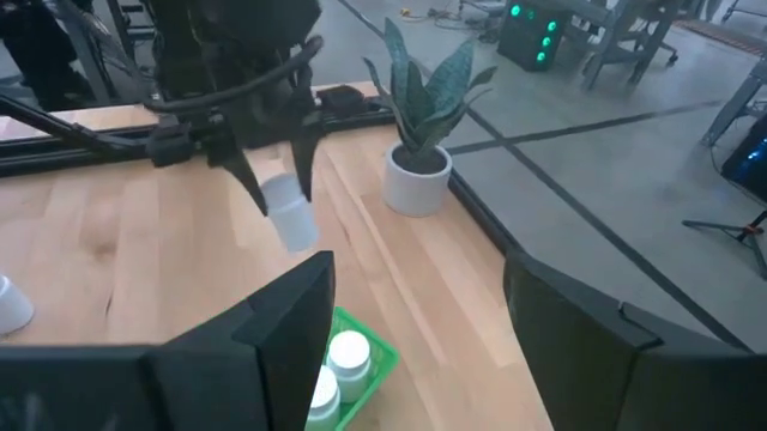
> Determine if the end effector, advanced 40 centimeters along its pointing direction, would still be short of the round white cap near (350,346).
nope
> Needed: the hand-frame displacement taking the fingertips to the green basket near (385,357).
About 1 centimeter to the left, 20 centimeters down and 20 centimeters forward.
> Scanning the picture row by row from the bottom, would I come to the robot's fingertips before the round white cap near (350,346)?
Nope.
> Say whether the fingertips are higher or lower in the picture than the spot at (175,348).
In the picture, the fingertips appear higher than the spot at (175,348).
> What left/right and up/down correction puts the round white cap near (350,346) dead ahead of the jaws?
Roughly 4 centimeters to the left and 17 centimeters down.
